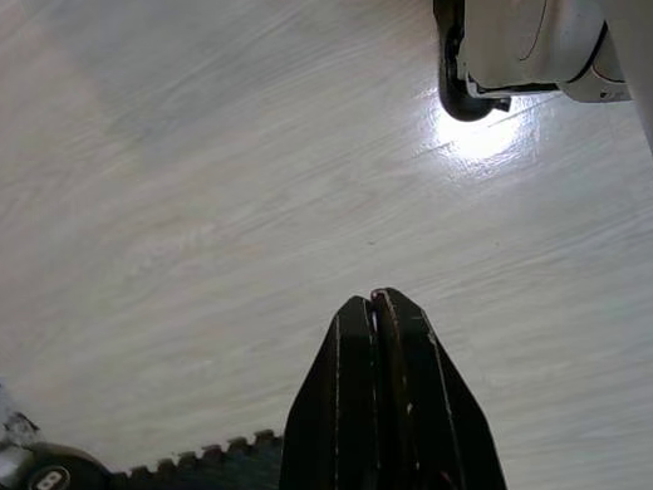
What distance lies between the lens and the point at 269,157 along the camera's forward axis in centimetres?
60.5

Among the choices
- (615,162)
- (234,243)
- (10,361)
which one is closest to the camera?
(615,162)

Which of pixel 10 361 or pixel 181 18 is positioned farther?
pixel 10 361

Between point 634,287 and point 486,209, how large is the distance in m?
0.20

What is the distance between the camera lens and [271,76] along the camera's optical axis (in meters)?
0.56

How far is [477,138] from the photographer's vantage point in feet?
1.81

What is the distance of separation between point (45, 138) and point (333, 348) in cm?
67.9

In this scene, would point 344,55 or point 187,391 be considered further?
point 187,391

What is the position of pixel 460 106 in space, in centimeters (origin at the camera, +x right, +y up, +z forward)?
(14.1, 14.6, 53.6)

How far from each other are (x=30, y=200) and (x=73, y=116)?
145mm

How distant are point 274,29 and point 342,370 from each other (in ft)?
1.75

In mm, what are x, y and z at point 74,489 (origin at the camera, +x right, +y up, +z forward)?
(-420, -408, 845)

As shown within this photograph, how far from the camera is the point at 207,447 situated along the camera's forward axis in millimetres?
824

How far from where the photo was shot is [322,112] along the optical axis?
1.876ft

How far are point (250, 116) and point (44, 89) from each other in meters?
0.25

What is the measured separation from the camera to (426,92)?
0.54 m

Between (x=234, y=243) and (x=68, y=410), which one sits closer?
(x=234, y=243)

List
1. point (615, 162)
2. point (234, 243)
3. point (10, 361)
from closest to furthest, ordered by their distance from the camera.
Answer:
point (615, 162), point (234, 243), point (10, 361)

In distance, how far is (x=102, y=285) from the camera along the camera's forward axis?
729 mm

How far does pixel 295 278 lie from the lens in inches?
26.18

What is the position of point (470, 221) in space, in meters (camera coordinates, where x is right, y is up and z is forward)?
(0.167, 0.027, 0.589)

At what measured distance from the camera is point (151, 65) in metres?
0.58

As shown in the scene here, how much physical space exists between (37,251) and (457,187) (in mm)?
579
